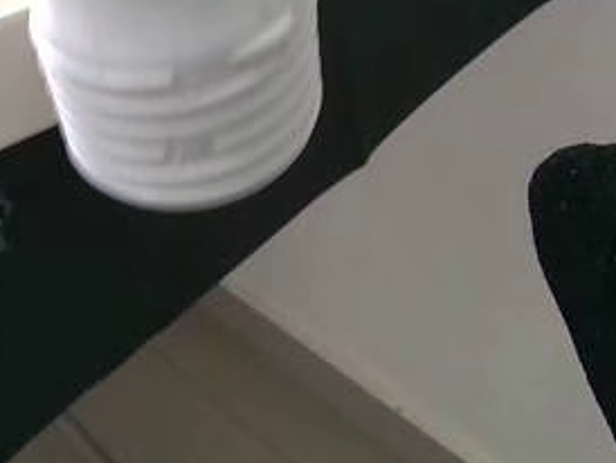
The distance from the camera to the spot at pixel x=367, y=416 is 838 mm.
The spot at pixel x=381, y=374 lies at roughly 798 mm from the camera.
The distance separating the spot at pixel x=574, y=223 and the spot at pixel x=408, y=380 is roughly 704 mm.
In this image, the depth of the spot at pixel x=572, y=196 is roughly 96 mm.
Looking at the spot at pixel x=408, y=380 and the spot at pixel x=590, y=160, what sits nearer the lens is the spot at pixel x=590, y=160.
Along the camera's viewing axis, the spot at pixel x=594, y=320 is 93 mm out.
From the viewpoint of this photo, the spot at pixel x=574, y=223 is 96 mm away.
